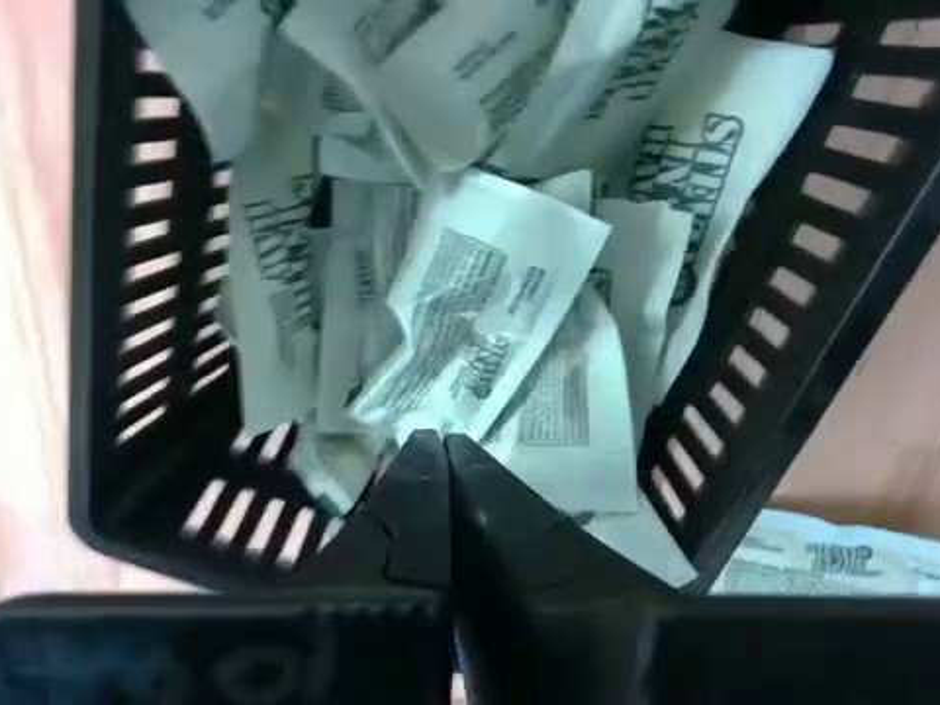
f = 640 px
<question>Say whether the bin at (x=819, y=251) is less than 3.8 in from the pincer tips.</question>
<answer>yes</answer>
